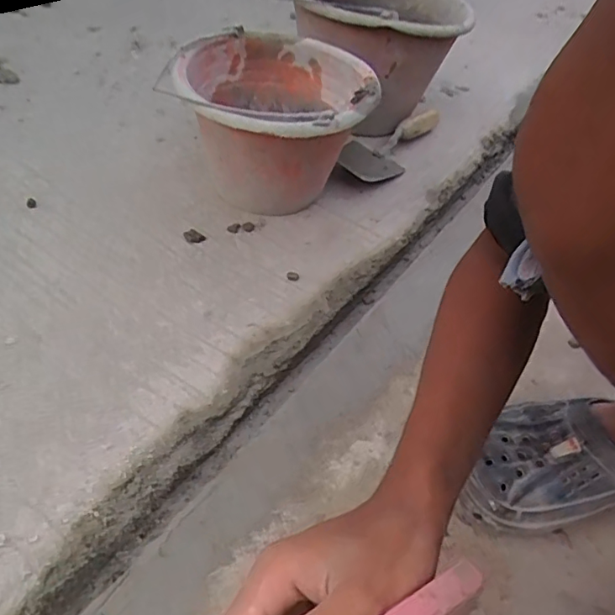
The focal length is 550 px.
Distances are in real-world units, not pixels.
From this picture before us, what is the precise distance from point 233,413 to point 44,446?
16.8 cm

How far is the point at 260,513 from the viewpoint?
45.0 centimetres

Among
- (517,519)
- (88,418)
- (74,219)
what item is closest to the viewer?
(517,519)

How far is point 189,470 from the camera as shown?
492mm

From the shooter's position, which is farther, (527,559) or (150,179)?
(150,179)

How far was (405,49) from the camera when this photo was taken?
2.668 feet

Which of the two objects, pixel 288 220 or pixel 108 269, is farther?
pixel 288 220

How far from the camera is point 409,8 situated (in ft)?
3.10

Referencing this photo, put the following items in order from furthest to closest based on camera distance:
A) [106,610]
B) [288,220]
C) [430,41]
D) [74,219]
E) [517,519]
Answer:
[430,41] > [288,220] > [74,219] > [517,519] > [106,610]

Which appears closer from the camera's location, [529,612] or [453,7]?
[529,612]

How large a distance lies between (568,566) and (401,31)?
2.262 ft

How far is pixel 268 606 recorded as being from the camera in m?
0.26

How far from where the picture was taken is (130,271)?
2.027ft

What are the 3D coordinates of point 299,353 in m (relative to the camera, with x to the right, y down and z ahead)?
(-0.009, 0.050, 0.598)

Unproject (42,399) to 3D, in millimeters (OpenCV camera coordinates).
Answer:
(-242, 84, 499)

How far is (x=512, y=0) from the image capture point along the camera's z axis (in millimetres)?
1454

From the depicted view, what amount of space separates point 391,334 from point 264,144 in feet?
0.85

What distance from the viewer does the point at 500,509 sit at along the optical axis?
43.2cm

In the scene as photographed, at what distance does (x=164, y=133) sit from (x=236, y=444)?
1.708ft

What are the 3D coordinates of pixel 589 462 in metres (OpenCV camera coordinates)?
(0.226, 0.125, 0.439)

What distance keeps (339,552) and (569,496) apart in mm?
263

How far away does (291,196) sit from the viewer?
714 mm

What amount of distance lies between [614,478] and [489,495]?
0.339 feet
